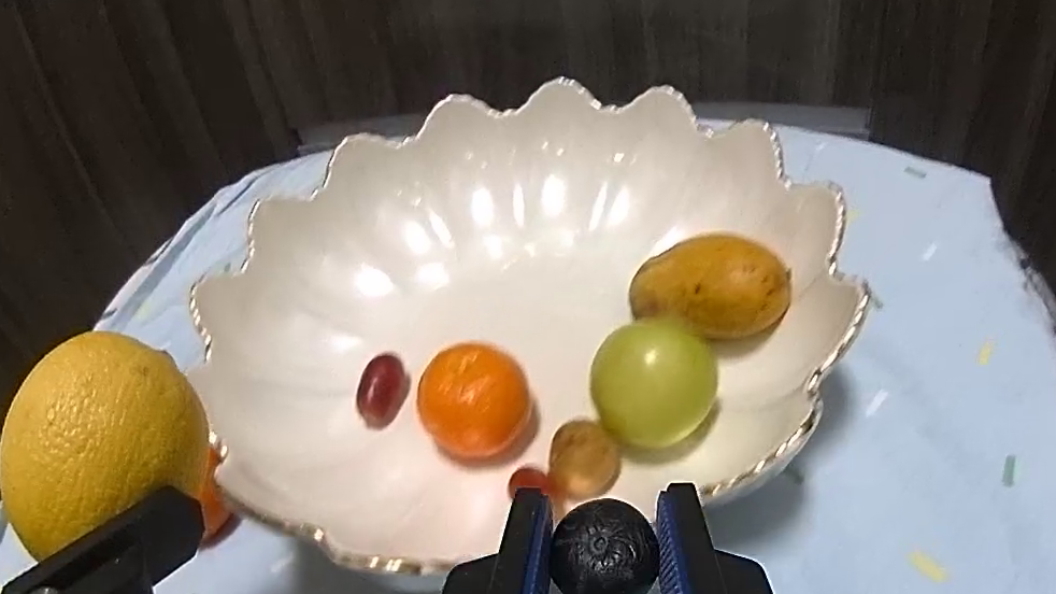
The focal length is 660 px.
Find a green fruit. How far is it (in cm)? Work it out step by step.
Position in the image: (653, 382)
Edges: (606, 431), (700, 337)
Size in pixels = √((700 - 606)² + (431 - 337)²) = 133 px
Physical size ≈ 4.8 cm
Distance = focal length · physical size / size in pixels = 660 · 4.8 / 133 = 23.8 cm
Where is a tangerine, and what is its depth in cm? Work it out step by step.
Position in the image: (475, 398)
Edges: (454, 346), (494, 458)
Size in pixels = √((494 - 454)² + (458 - 346)²) = 119 px
Physical size ≈ 4.6 cm
Distance = focal length · physical size / size in pixels = 660 · 4.6 / 119 = 25.5 cm
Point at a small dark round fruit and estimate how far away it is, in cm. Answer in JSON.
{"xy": [604, 551], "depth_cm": 11.2}
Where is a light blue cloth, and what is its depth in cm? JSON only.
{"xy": [970, 452], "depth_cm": 23.9}
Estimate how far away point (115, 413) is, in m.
0.11
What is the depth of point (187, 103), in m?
0.62
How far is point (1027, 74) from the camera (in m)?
0.49
